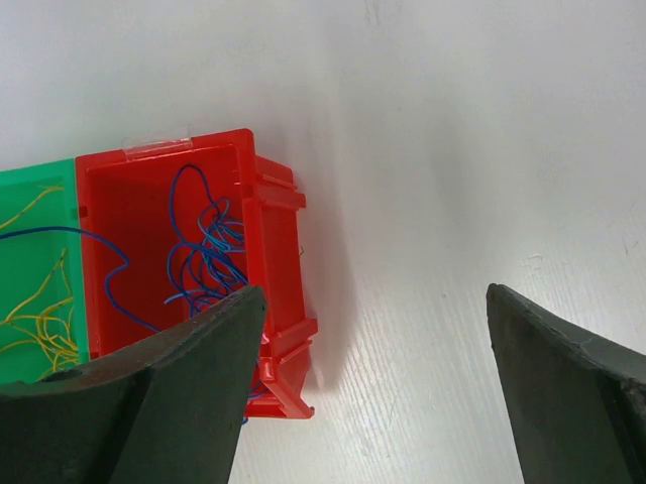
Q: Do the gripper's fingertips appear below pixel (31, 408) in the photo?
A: no
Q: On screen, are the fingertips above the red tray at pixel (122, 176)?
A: no
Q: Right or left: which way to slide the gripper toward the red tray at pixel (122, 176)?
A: left
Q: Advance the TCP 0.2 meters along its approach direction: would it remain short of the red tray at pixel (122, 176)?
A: no
